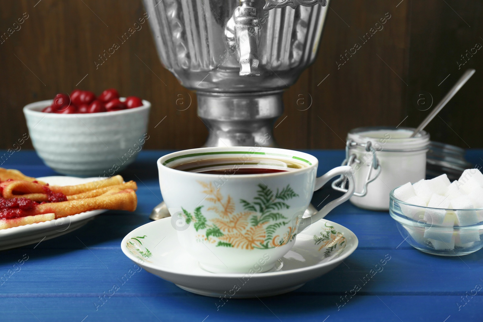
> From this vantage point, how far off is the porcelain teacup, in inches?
roughly 16.0 inches
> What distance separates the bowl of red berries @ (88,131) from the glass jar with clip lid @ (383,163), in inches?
roughly 10.6 inches
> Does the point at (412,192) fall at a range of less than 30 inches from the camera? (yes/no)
yes
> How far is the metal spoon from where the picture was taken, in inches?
roughly 22.0 inches
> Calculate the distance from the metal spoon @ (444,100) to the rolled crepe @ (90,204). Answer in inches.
roughly 11.4 inches
